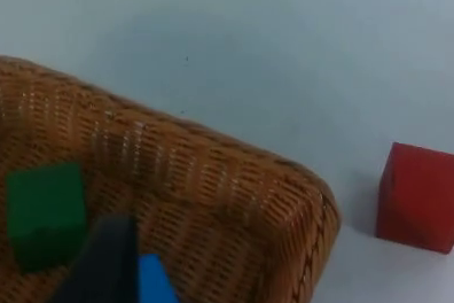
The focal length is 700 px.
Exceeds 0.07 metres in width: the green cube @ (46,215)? no
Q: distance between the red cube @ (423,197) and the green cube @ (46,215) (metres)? 0.242
